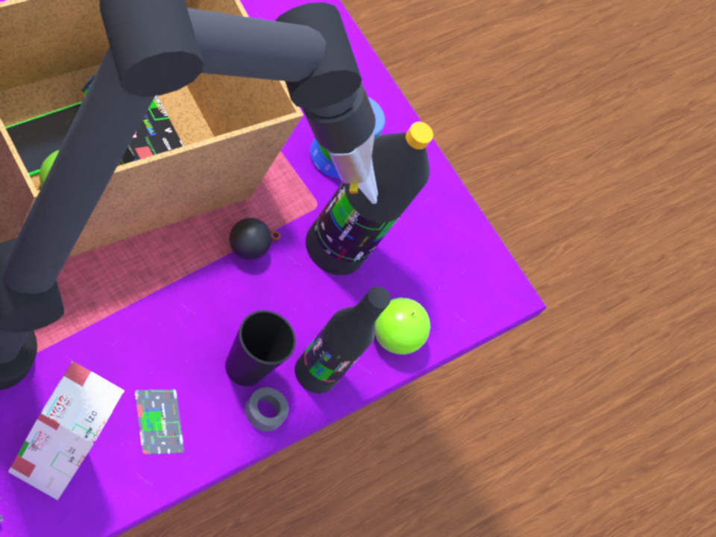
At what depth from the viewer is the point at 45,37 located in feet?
7.76

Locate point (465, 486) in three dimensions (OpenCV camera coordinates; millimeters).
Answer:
(190, 388, 3260)

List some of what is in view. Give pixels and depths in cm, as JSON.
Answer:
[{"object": "bottle", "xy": [341, 342], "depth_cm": 228.8}]

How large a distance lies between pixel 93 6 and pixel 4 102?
0.627 ft

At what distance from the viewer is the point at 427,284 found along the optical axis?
2.55 meters

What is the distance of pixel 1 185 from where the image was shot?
2210 millimetres

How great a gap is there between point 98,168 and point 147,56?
9.00 inches

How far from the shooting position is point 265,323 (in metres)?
2.34

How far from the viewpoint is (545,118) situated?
3.71m

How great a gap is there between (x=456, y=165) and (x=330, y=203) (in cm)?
117.7

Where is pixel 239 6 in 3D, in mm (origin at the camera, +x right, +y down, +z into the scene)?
(-153, -339, 2369)

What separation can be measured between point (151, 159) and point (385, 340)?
0.43 meters

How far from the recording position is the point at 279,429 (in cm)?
236.3

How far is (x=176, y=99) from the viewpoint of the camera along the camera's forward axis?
8.313ft

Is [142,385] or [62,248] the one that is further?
[142,385]

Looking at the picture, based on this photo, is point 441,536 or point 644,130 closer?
point 441,536

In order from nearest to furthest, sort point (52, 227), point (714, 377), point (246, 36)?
point (246, 36) < point (52, 227) < point (714, 377)

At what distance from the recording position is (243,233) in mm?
2418
